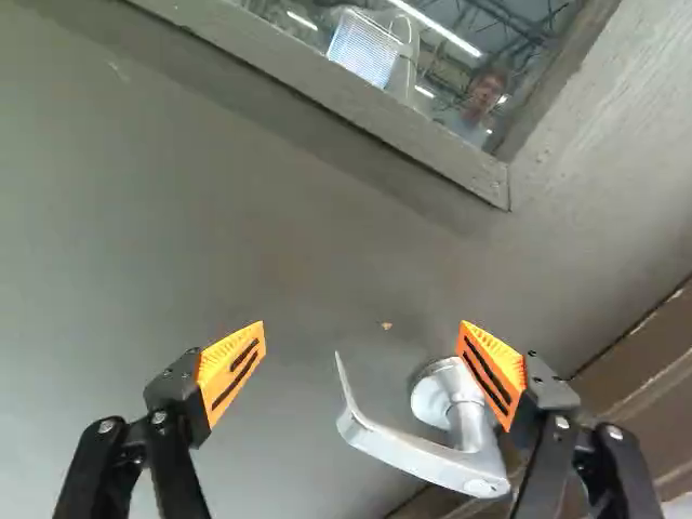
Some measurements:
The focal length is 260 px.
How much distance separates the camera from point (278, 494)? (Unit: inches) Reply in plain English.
Depth: 11.5 in.
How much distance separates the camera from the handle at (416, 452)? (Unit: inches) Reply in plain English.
Depth: 6.1 in.
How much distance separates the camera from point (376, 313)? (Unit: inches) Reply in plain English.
Depth: 7.3 in.
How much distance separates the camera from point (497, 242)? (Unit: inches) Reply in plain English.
Depth: 6.4 in.
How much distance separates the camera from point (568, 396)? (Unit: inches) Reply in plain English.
Depth: 4.3 in.
